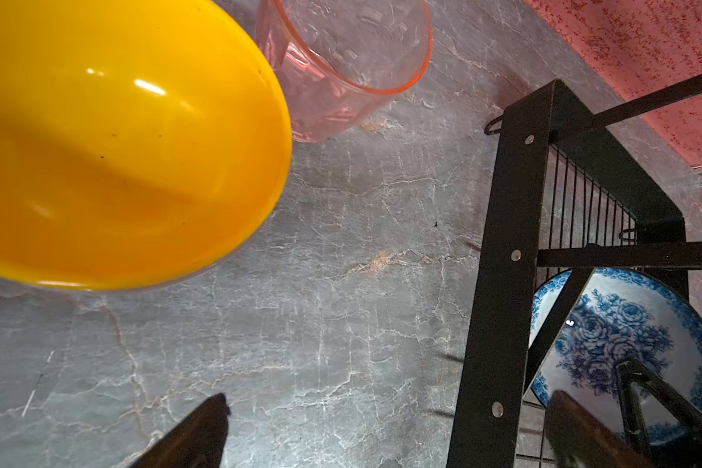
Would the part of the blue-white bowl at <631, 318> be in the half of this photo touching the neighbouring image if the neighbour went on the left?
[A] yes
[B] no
[B] no
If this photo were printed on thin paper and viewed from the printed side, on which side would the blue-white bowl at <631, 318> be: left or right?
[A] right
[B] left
[A] right
